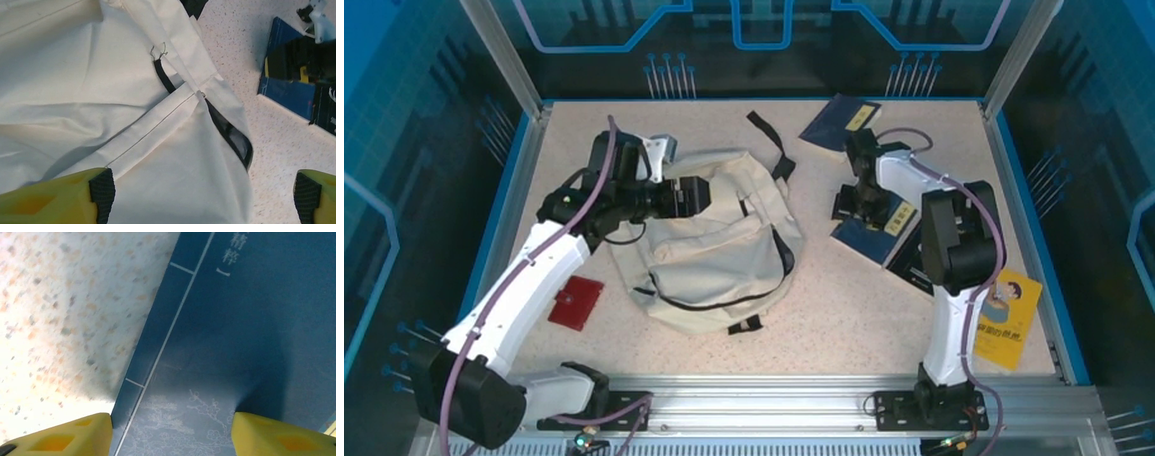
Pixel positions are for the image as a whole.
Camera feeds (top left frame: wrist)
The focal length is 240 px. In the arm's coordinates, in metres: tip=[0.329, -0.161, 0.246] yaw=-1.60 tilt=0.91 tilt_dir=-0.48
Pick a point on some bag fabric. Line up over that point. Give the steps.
Bag fabric: pixel (92, 79)
Going straight down, the gripper lands at: (113, 174)
Error right in the picture ≈ -0.033 m
Error up in the picture ≈ 0.097 m
Picture right, in the arm's axes = (cos(yaw), sin(yaw)) = (cos(-1.60), sin(-1.60)) = (-0.029, -1.000)
Picture up, in the arm's axes = (-sin(yaw), cos(yaw)) = (1.000, -0.029)
Move = error right × picture right + error up × picture up = -0.033 × (-0.029, -1.000) + 0.097 × (1.000, -0.029) = (0.098, 0.030) m
Goal = tip + move = (0.329, -0.161) + (0.098, 0.030) = (0.427, -0.131) m
Distance to move = √(0.098² + 0.030²) = 0.102 m
Already lined up (within 0.02 m)? 0.102 ≥ 0.02, so no
